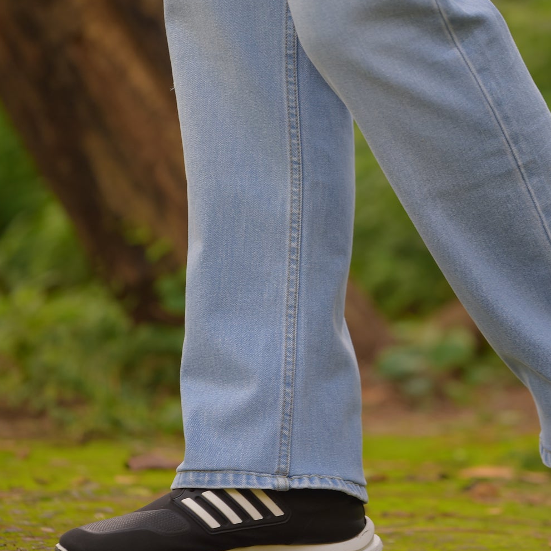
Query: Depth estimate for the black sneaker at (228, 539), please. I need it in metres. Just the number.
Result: 1.406
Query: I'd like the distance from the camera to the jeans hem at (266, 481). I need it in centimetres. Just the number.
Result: 140.1
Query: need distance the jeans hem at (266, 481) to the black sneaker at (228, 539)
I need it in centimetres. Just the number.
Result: 6.2
